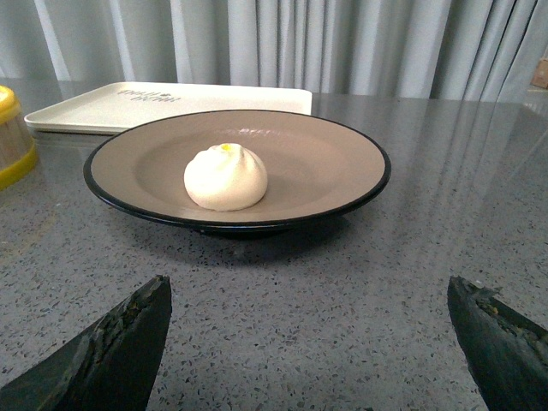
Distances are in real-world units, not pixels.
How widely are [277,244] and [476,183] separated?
0.732 ft

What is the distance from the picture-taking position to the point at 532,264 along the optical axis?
0.746 feet

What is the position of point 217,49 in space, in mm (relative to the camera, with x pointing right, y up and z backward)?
(-115, 327, -690)

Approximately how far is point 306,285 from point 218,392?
8.0cm

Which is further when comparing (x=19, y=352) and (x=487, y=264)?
(x=487, y=264)

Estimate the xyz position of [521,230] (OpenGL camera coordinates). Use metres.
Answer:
(0.192, -0.016, -0.262)

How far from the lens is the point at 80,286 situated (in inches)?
7.91

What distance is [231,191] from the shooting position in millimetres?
218

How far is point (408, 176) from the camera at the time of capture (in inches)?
13.54

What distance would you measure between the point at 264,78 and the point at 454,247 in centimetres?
54.8

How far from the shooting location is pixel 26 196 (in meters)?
0.30

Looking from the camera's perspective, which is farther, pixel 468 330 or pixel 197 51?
pixel 197 51

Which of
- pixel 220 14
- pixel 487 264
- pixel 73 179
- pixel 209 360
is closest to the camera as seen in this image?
pixel 209 360

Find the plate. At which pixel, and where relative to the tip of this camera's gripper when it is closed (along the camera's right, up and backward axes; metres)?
(325,163), offset (0.036, 0.062, -0.191)

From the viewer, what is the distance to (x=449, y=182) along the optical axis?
0.33 meters

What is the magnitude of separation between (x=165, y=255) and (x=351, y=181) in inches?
5.39

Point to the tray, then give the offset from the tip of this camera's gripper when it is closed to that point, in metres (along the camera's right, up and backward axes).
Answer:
[104, 107], offset (-0.291, 0.193, -0.463)

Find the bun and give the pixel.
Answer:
(226,177)

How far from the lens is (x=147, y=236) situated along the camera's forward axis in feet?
0.80

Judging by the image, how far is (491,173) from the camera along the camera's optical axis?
0.36 meters
